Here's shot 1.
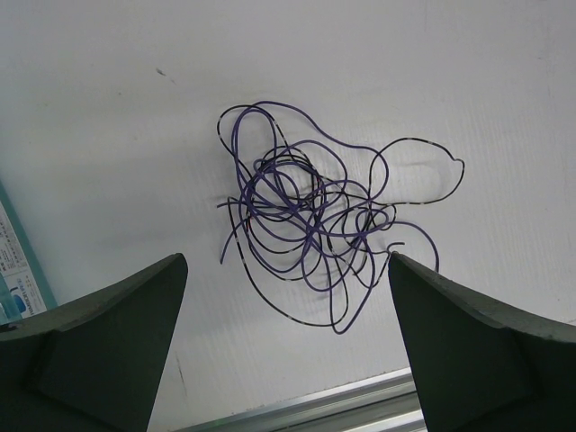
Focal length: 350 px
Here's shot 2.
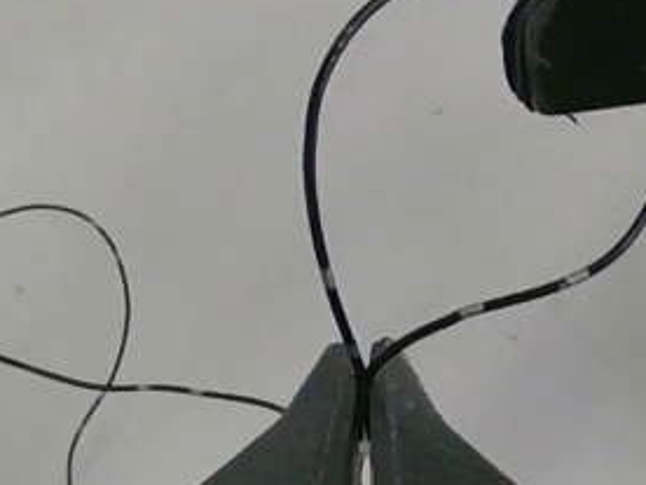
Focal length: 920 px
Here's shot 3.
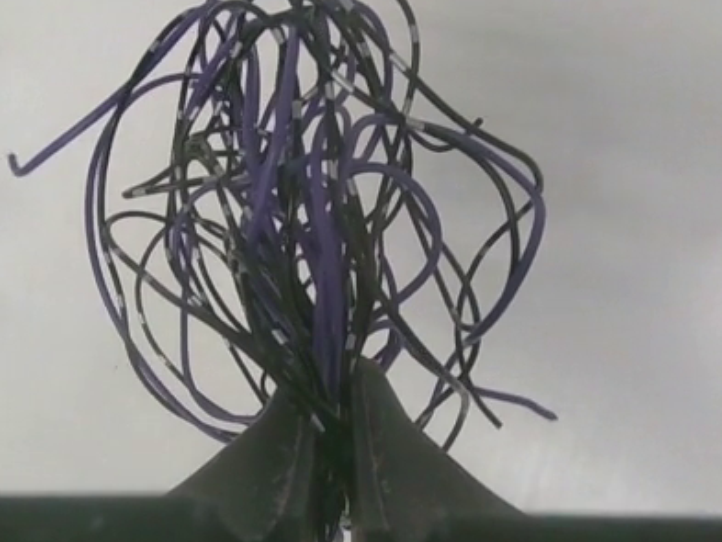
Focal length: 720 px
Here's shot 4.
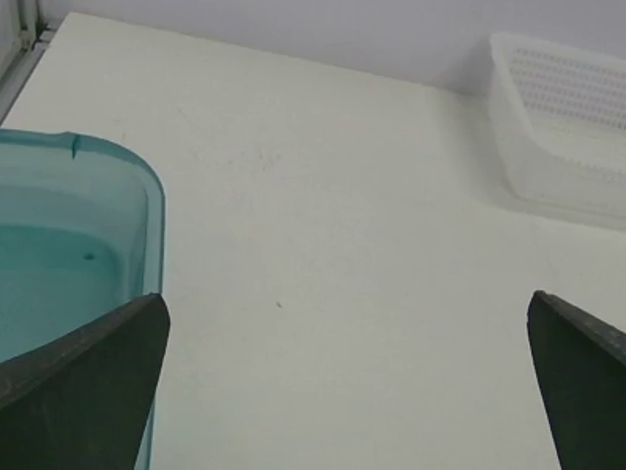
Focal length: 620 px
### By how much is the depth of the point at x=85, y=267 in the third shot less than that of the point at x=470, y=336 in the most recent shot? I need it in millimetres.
191 millimeters

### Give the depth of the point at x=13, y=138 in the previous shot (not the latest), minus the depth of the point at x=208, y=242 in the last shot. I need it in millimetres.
-192 millimeters

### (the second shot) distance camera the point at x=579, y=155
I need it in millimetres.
458 millimeters

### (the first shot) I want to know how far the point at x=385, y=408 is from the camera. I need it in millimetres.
303 millimeters

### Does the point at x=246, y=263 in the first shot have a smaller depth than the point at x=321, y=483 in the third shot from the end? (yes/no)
No

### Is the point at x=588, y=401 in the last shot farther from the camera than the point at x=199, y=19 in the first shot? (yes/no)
No

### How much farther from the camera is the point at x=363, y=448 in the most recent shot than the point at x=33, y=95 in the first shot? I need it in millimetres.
231 millimeters

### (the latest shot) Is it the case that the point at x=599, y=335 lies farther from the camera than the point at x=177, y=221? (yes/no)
No

